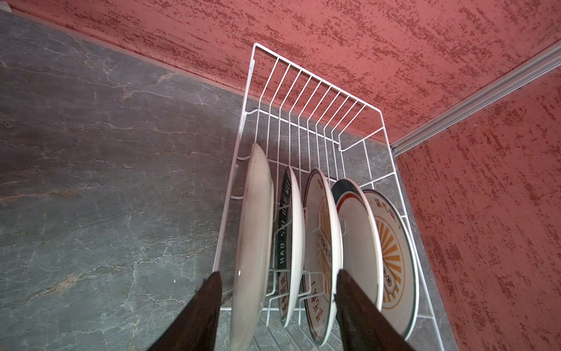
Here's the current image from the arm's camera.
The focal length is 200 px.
(1) Q: how far are the fingertips from the grey plate @ column 257, row 212 (cm)?
Solution: Roughly 6.1 cm
